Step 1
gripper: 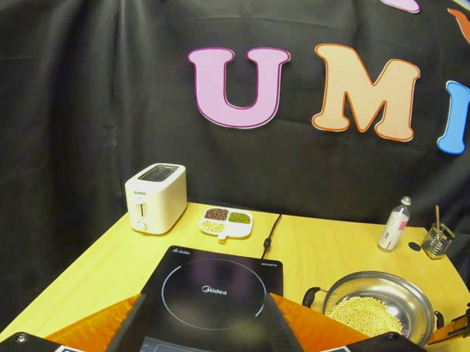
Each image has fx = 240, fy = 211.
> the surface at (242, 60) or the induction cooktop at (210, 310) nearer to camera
the induction cooktop at (210, 310)
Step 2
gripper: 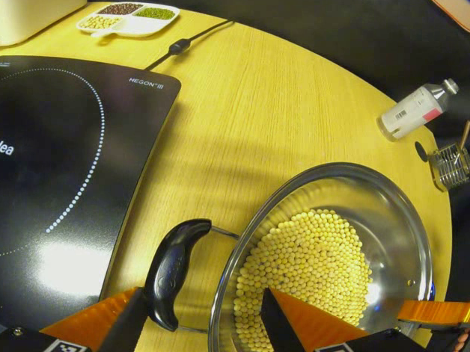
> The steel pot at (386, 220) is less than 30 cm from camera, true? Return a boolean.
True
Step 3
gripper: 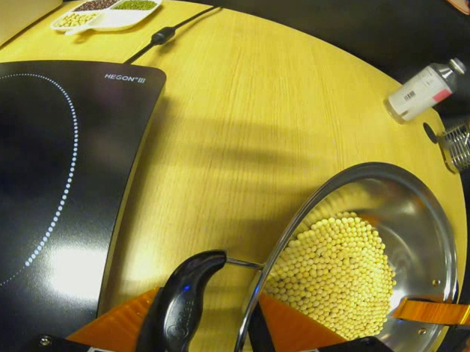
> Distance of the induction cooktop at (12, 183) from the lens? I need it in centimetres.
Approximately 10.7 cm.
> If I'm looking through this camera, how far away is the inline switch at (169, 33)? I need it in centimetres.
The camera is 22.7 cm from the inline switch at (169, 33).
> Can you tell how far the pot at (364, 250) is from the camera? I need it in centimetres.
I'd estimate 21.8 cm.
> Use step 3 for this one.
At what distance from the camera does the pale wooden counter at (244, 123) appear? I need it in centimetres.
About 24.5 cm.
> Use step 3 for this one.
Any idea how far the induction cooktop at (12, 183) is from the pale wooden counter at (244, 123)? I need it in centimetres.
They're about 21.8 cm apart.
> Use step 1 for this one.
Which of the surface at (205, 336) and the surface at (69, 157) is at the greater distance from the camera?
The surface at (69, 157) is further away.
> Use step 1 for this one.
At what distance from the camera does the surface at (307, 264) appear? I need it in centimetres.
It's roughly 55.9 cm from the lens.
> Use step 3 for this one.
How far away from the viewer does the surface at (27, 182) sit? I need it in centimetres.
Roughly 11.2 cm from the viewpoint.
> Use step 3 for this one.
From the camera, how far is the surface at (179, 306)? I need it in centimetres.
Around 10.4 cm.
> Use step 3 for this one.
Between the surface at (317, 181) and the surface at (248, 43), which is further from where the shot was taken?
The more distant is the surface at (248, 43).
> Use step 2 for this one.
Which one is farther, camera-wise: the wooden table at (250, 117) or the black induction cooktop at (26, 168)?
The farther one is the wooden table.
